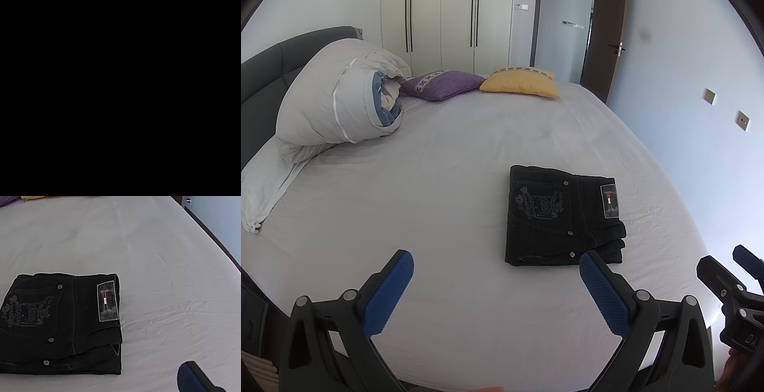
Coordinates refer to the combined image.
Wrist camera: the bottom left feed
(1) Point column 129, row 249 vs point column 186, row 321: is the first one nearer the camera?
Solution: no
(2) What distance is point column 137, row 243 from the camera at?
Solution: around 0.64 m
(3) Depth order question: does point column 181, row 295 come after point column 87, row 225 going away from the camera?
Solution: no
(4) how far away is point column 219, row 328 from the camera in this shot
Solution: around 0.41 m
